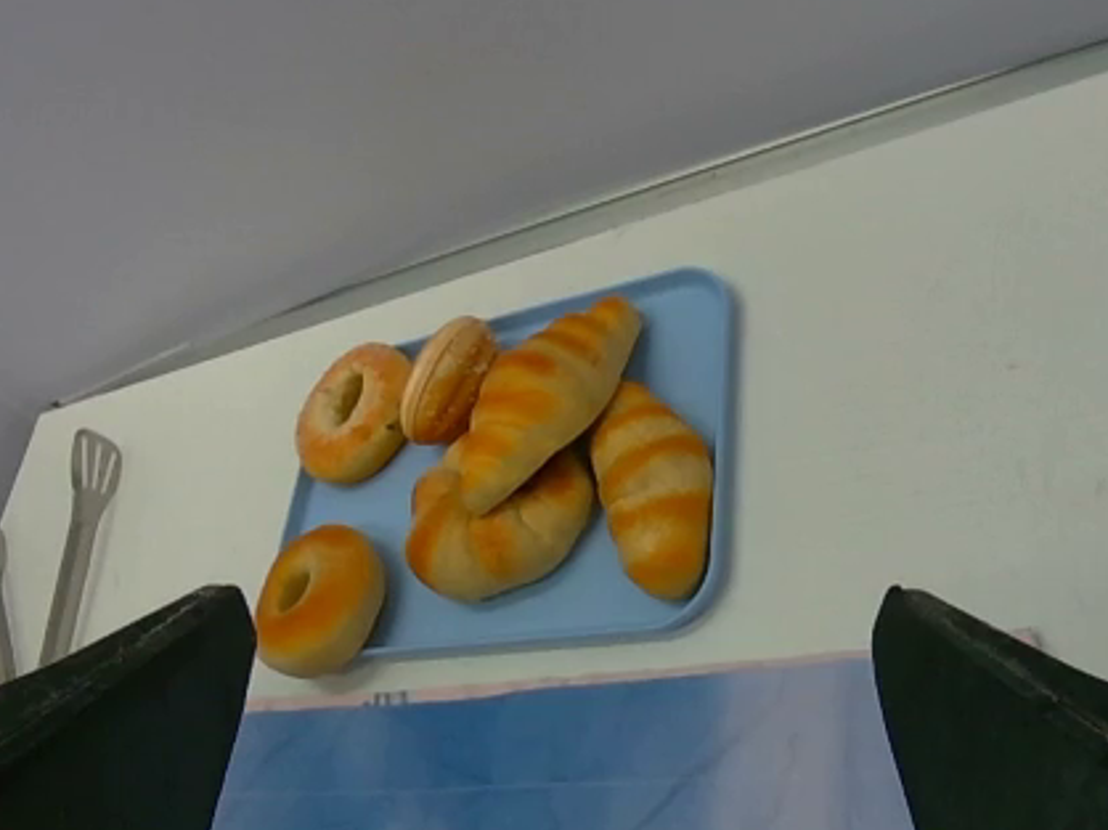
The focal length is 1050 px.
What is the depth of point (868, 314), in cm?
53.5
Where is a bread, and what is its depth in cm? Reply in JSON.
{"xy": [550, 385], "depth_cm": 53.2}
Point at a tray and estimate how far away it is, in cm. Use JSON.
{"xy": [685, 354], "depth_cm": 58.4}
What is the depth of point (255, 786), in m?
0.60
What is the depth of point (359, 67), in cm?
63.2
